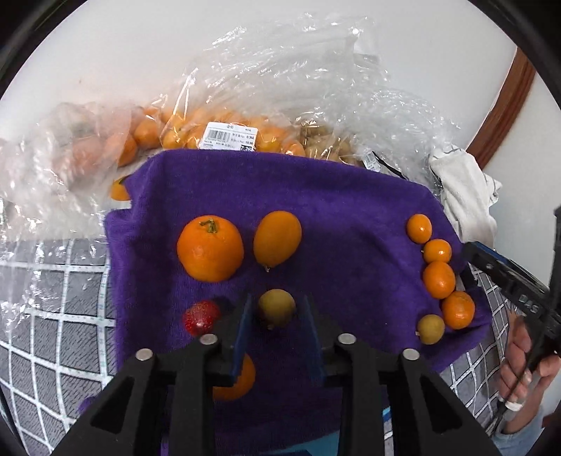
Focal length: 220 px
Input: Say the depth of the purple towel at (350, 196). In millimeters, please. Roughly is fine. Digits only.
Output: 216
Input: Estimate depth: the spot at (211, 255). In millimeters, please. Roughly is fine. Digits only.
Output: 119
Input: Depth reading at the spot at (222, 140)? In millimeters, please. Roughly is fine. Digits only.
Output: 202
